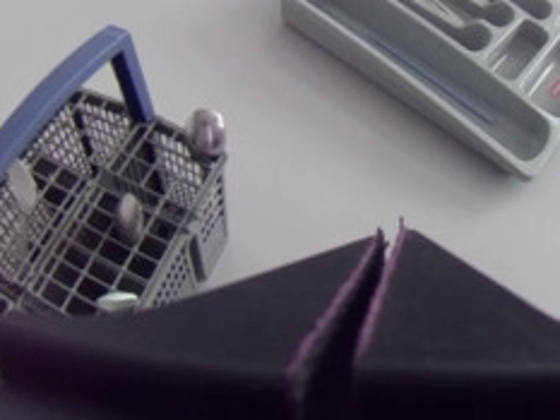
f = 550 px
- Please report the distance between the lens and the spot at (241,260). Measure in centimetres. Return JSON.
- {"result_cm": 47}
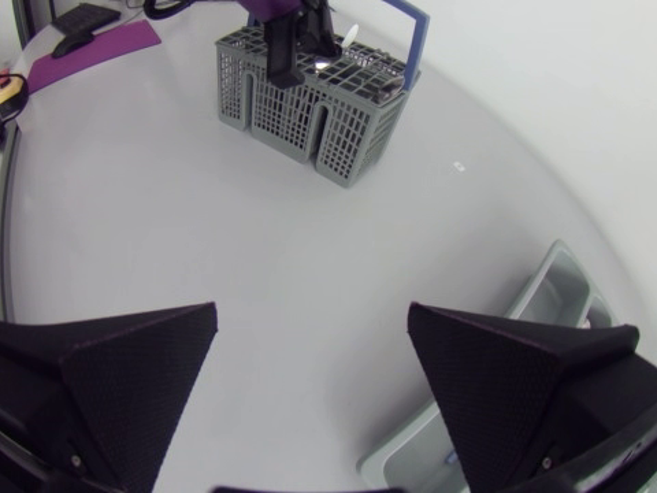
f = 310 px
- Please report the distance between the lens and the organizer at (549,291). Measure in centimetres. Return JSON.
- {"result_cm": 35}
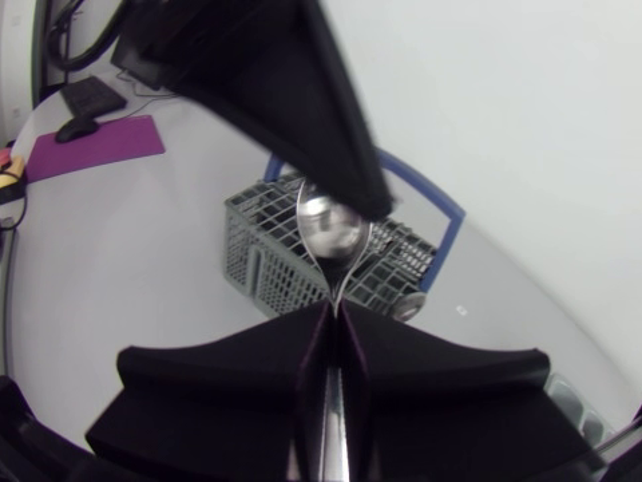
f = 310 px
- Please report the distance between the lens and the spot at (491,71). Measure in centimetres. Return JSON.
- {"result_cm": 52}
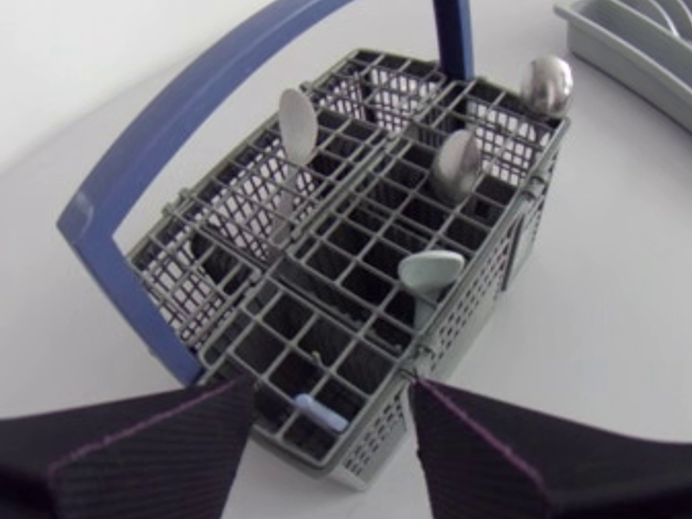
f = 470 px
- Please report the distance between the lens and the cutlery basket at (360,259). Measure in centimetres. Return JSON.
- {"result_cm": 19}
